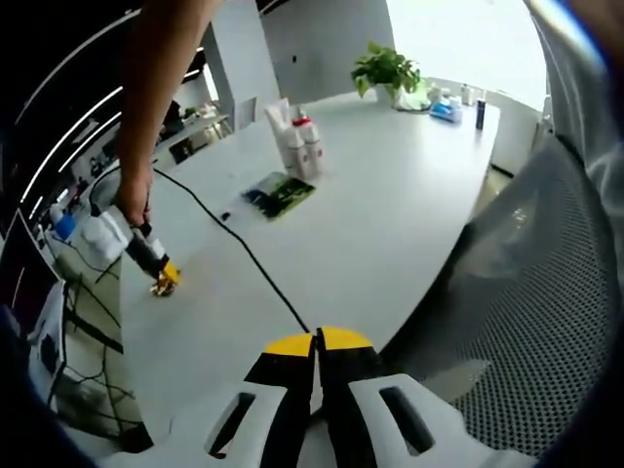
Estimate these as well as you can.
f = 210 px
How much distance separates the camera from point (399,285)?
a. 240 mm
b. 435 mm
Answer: a
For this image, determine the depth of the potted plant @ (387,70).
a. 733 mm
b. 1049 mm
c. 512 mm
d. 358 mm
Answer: a
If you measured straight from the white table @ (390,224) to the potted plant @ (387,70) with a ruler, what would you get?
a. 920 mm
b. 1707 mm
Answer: a
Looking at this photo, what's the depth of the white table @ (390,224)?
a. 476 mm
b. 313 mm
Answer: b
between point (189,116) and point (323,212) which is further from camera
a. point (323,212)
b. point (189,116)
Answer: b
